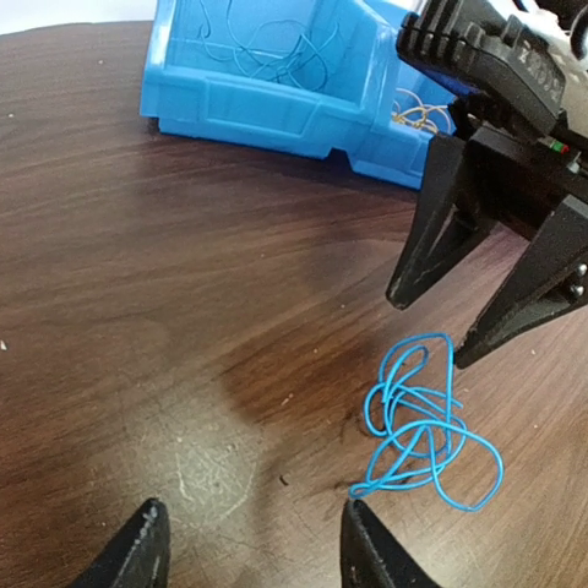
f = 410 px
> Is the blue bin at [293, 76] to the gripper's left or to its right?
right
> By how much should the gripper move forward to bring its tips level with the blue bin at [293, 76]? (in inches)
About 15.2 inches, forward only.
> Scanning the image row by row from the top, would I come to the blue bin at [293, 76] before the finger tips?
Yes.
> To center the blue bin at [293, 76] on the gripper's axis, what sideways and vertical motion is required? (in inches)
You'd move 1.6 inches to the right and 5.8 inches up.
